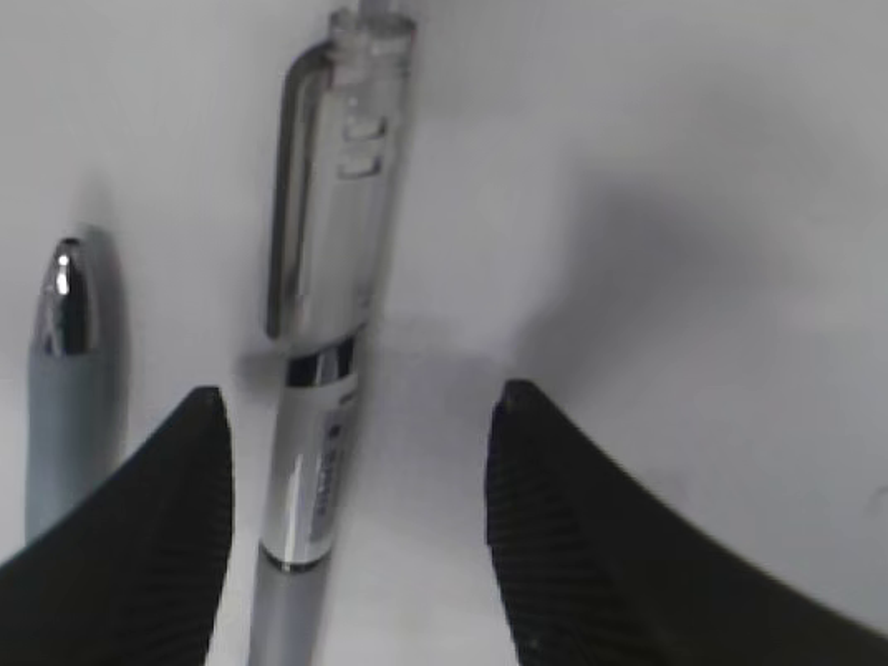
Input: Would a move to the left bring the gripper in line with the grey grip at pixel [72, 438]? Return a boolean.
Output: true
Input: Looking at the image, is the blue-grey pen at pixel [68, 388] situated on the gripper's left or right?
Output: left
